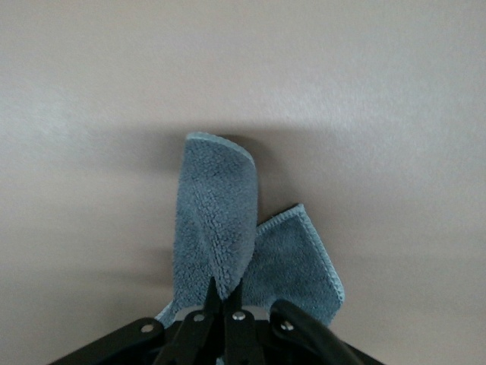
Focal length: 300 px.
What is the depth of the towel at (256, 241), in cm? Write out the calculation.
Real size ≈ 9.5 cm
Opposite edges: (175, 228), (327, 253)
Size in the image = √((327 − 175)² + (253 − 228)²) = 154 px
Depth = focal length × real size ÷ size in the image = 300 × 9.5 ÷ 154 = 18.5 cm
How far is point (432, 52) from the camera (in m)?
0.169
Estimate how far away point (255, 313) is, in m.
0.131
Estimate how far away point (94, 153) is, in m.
0.206
